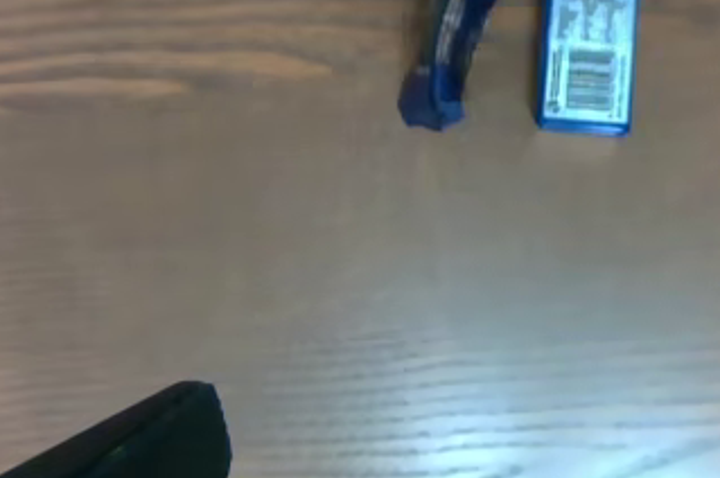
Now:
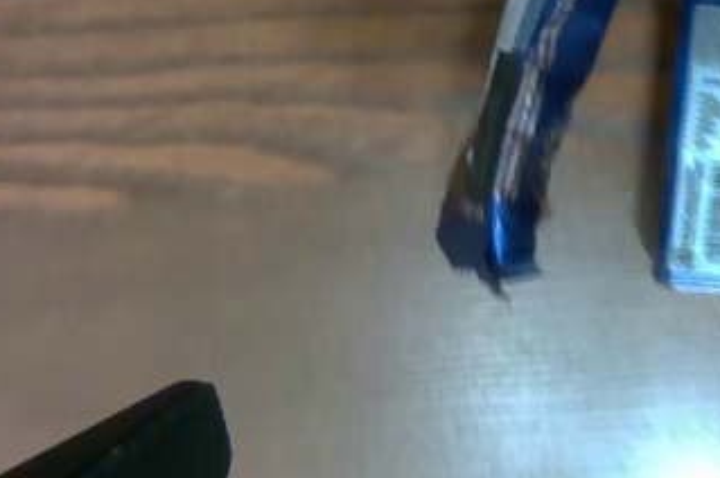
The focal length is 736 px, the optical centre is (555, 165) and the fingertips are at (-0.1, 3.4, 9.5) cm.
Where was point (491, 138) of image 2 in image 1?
[433, 25]
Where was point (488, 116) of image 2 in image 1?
[433, 15]
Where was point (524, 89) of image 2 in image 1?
out of view
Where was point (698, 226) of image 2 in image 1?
[561, 86]
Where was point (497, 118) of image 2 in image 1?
[438, 14]
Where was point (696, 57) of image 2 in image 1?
out of view
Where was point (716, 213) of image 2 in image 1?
[572, 77]
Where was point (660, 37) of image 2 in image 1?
out of view
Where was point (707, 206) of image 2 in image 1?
[566, 74]
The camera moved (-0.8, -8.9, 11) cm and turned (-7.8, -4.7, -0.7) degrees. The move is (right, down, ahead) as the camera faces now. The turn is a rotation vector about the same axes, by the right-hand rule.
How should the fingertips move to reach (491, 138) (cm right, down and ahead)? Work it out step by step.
In image 1: (433, 25)
Lens distortion: small
Corrected for the turn = (433, 25) rotated by (7.8, 4.7, 0.7) degrees = (494, -81)
Disparity in y = -81 - 138 = -219 px
Pixels from centre = -81 - 165 = -246 px
Depth = (focal length × move down - pixels from centre × move ahead) / disparity = (736 × (-8.9) - (-246) × 11) / (-219) = (-6550.4 - (-2706)) / (-219) = -3844.4 / (-219) = 17.6 cm
Right of the camera = (x - centre x) × depth / focal length = (491 - 555) × 17.6 / 736 = -1.5 cm
Down from the camera = (y - centre y) × depth / focal length = (138 - 165) × 17.6 / 736 = -0.6 cm
From the fingertips = (right, down, depth) - fingertips = (-1.5, -0.6, 17.6) - (-0.1, 3.4, 9.5) = (-1.4, -4.0, 8.1) cm
Between the fingers? no
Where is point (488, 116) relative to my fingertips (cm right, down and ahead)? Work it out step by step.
In image 1: (433, 15)
Lens distortion: small
Corrected for the turn = (433, 15) rotated by (7.8, 4.7, 0.7) degrees = (493, -92)
Disparity in y = -92 - 116 = -208 px
Pixels from centre = -92 - 165 = -257 px
Depth = (focal length × move down - pixels from centre × move ahead) / disparity = (736 × (-8.9) - (-257) × 11) / (-208) = (-6550.4 - (-2827)) / (-208) = -3723.4 / (-208) = 17.9 cm
Right of the camera = (x - centre x) × depth / focal length = (488 - 555) × 17.9 / 736 = -1.6 cm
Down from the camera = (y - centre y) × depth / focal length = (116 - 165) × 17.9 / 736 = -1.2 cm
From the fingertips = (right, down, depth) - fingertips = (-1.6, -1.2, 17.9) - (-0.1, 3.4, 9.5) = (-1.5, -4.6, 8.4) cm
Between the fingers? no
